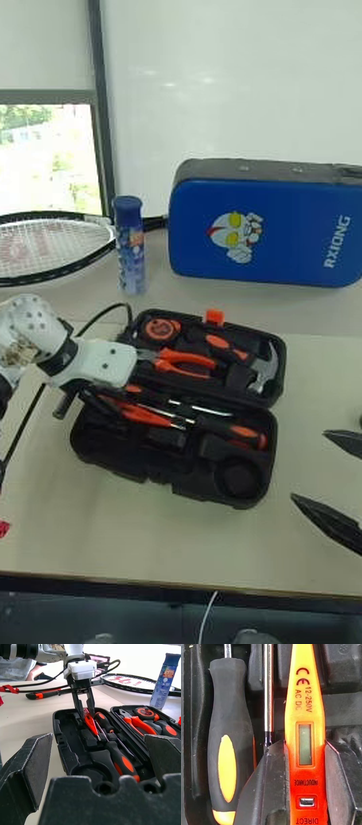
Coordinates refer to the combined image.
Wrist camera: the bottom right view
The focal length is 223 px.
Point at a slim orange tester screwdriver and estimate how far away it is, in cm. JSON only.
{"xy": [301, 713], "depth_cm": 9.2}
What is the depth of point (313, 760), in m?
0.092
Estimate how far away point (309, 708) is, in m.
0.092
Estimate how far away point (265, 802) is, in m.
0.062
